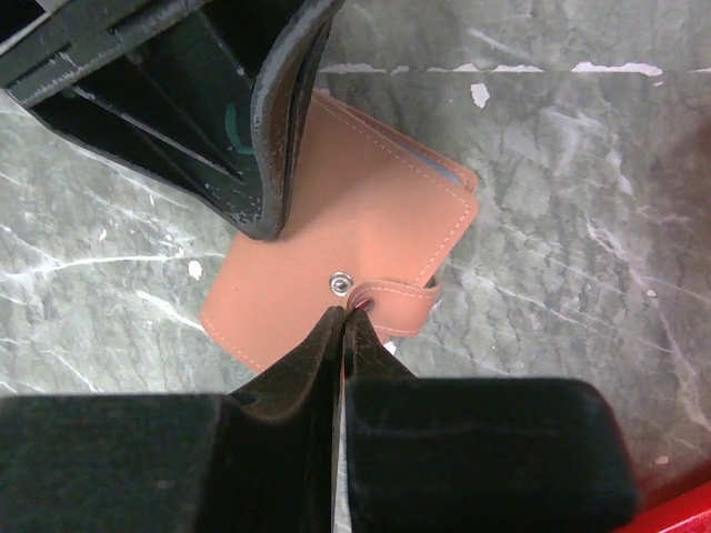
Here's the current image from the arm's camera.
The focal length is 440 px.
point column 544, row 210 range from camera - 7 inches
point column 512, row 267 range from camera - 7 inches
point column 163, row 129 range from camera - 4 inches
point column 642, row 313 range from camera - 7 inches
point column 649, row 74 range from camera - 6 inches
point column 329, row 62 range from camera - 7 inches
